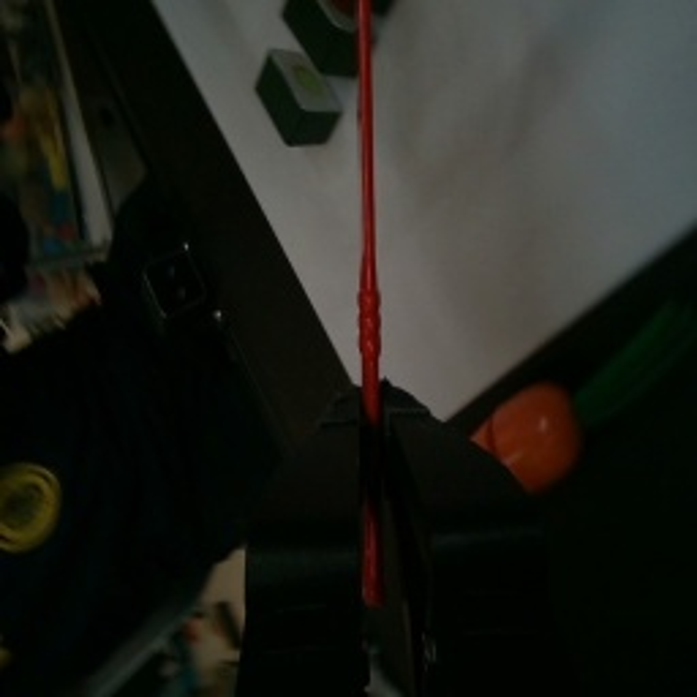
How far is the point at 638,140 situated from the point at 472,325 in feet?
0.337

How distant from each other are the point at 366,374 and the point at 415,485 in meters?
0.041

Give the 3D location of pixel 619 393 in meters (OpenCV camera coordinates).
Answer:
(0.127, 0.016, 0.200)

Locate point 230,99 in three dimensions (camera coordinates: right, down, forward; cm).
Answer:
(-8.6, -13.2, 29.9)

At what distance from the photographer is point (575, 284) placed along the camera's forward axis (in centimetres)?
19.8

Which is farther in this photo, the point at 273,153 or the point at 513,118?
the point at 273,153

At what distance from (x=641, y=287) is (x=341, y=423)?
0.488 feet

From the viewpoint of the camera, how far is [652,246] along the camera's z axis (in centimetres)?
17.2

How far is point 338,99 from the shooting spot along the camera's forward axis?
0.805 ft

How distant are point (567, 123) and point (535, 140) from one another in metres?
0.014

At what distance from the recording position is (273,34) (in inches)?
9.96

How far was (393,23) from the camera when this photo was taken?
205mm

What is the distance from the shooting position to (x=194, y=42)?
0.988 ft

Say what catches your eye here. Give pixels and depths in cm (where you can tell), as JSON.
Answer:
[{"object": "red knife", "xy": [368, 219]}, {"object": "orange toy", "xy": [526, 431]}, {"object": "white board", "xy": [518, 191], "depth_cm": 19.6}]

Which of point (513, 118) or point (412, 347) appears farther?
point (412, 347)

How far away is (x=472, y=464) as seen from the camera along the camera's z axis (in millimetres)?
87

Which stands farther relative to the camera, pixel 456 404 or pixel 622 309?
pixel 456 404

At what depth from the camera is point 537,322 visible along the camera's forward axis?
0.710 feet
